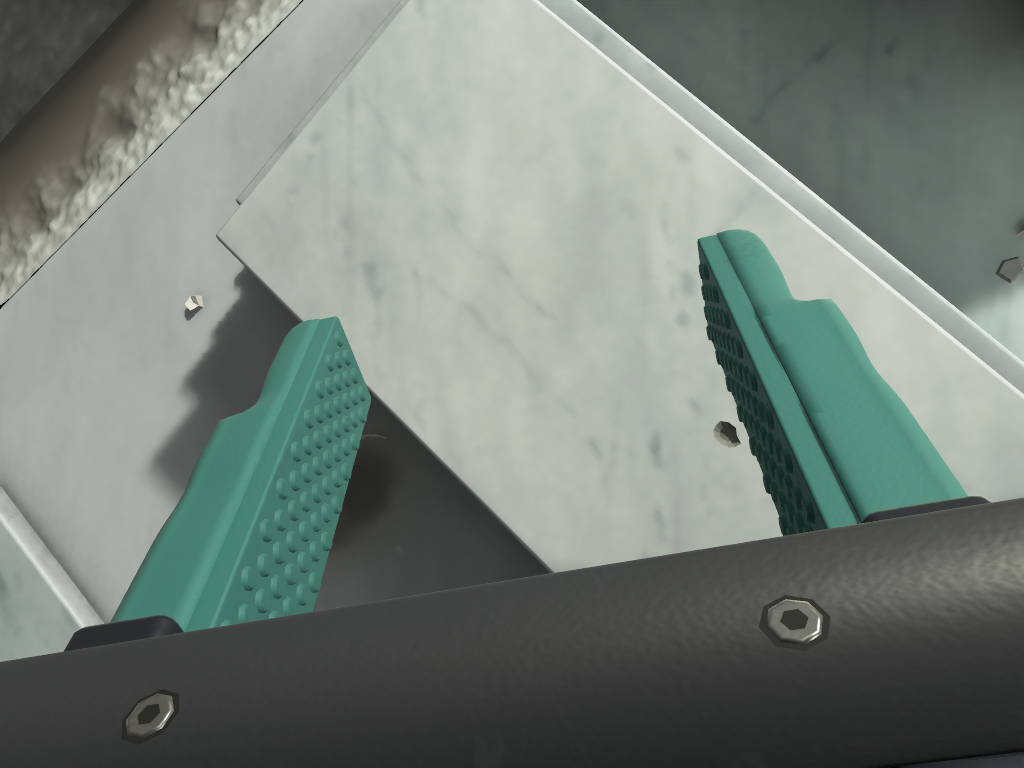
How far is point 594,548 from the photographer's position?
19.3 cm

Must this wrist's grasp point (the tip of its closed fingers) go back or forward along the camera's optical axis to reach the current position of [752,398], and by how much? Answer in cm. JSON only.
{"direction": "back", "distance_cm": 4.2}

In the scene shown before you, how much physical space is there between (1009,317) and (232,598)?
0.701 ft

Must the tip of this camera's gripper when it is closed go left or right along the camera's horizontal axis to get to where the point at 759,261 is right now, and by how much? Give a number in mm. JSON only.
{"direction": "right", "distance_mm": 37}

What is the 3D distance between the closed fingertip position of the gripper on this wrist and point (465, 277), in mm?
55

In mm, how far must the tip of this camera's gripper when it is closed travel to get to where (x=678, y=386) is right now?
54

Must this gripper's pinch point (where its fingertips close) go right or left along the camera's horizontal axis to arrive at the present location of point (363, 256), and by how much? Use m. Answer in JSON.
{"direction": "left", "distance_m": 0.041}

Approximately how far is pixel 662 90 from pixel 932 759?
0.602 ft

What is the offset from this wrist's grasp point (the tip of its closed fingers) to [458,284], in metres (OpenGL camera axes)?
(-0.016, 0.014, -0.051)

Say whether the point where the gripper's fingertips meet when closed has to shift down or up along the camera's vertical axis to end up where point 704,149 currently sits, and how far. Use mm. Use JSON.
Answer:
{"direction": "up", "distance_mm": 44}

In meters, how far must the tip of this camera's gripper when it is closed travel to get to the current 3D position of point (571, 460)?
0.053

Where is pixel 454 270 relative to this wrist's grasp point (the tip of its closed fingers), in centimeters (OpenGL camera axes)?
(-1.7, 1.7, -5.2)

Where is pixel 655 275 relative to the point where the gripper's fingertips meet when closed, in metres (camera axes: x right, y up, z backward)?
(0.032, 0.014, -0.040)

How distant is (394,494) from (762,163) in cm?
14.6

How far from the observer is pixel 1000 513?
0.061 m

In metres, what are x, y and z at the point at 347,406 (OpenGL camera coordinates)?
(-0.030, -0.004, -0.146)

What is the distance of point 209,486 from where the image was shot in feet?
0.371

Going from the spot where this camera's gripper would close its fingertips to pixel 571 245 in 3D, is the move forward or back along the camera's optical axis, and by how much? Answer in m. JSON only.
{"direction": "forward", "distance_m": 0.045}

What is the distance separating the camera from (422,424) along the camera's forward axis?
0.204 metres

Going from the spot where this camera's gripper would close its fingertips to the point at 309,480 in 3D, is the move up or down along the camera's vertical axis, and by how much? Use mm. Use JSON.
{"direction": "down", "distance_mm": 26}
